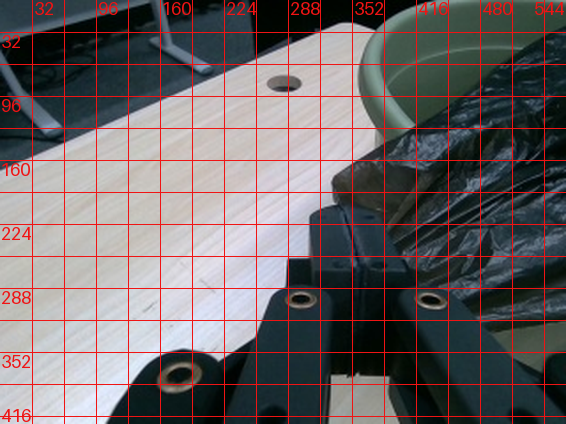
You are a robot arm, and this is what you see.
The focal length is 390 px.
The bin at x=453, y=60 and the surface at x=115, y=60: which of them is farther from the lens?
The surface at x=115, y=60

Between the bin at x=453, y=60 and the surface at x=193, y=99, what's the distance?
36.5 cm

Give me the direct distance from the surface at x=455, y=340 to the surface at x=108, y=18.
261.8 cm

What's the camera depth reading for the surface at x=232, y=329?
29.7 cm

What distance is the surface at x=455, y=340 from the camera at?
6.0 cm

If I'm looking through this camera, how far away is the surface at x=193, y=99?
52.3 cm

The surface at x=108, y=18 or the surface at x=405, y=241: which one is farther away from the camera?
The surface at x=108, y=18

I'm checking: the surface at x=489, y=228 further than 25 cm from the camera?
No

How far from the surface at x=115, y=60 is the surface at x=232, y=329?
215.1 cm

